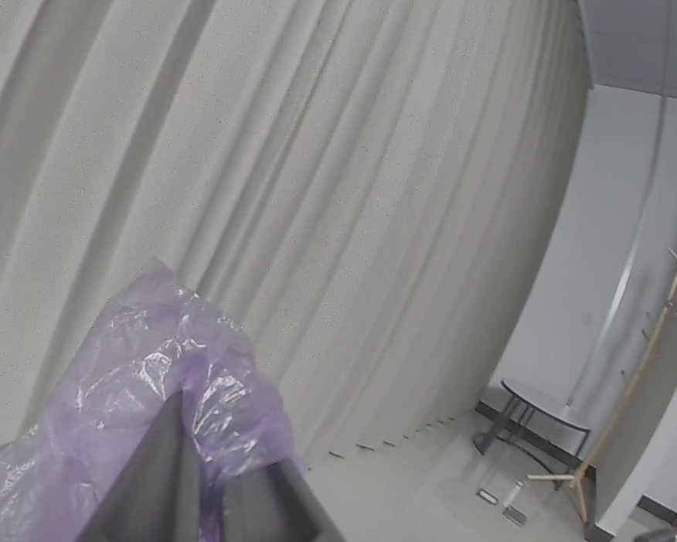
Q1. What's the depth to the spot at pixel (155, 176)?
A: 331 millimeters
B: 628 millimeters
A1. B

Q2. Tell me if the spot at pixel (234, 72) is nearer to the camera than 400 millimeters.
A: Yes
B: No
A2. B

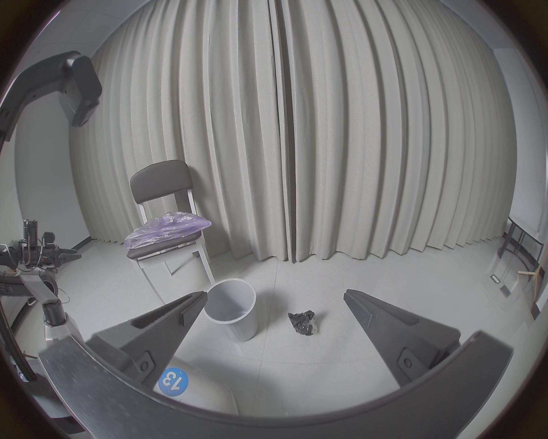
Q3. What's the depth to the spot at pixel (340, 251)?
A: 624 millimeters
B: 207 millimeters
C: 1082 millimeters
D: 359 millimeters
A3. C

Q4. Tell me if the spot at pixel (252, 123) is nearer to the camera than 300 millimeters.
A: Yes
B: No
A4. B

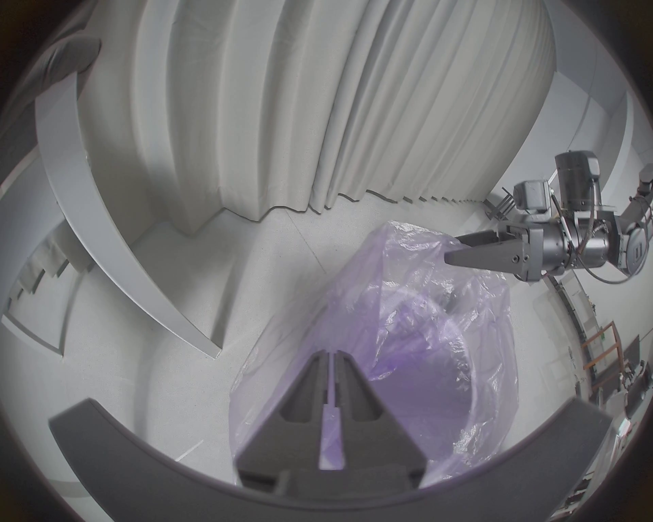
Q5. What's the depth to the spot at pixel (339, 125)?
A: 409 millimeters
B: 1889 millimeters
C: 879 millimeters
A5. A

Q6. Tell me if the spot at pixel (233, 261) is nearer to the camera than 200 millimeters.
A: Yes
B: No
A6. B

